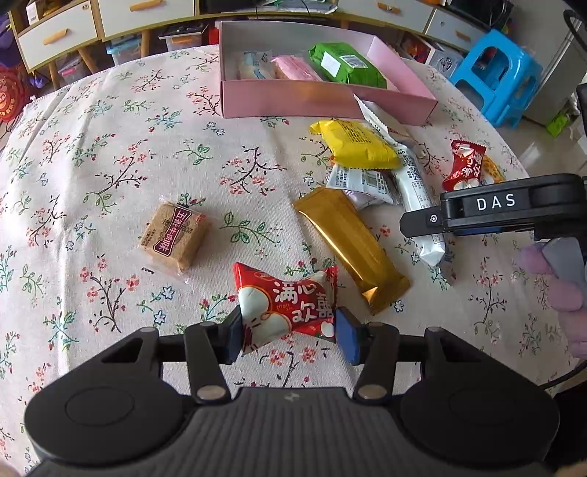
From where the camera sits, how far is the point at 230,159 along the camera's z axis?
22.3cm

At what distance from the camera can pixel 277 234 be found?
0.643 ft

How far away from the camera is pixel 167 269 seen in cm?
17.5

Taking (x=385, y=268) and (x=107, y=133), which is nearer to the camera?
(x=385, y=268)

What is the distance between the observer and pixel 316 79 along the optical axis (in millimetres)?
254

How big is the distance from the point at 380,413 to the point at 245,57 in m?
0.346

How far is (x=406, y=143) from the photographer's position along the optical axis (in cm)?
24.3

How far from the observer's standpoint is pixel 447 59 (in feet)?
3.209

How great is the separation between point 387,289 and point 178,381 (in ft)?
0.505

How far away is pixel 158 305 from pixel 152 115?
20.3cm

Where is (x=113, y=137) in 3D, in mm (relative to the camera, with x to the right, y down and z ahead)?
(-182, -114, 220)

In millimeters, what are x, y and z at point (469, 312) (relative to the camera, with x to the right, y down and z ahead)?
(151, 54, 193)

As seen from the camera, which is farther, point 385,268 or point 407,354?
point 385,268

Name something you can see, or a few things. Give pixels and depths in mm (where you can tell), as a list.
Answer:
- gold bar [352,246]: 191 mm
- brown square biscuit [172,235]: 166 mm
- green pack [345,64]: 258 mm
- blue stool [495,73]
- red-and-white snack packet [286,302]: 136 mm
- pink box [323,102]: 248 mm

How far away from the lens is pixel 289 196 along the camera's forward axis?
21.2 centimetres

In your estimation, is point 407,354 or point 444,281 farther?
point 444,281

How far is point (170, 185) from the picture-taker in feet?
0.667

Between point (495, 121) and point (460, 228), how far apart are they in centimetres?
135.0
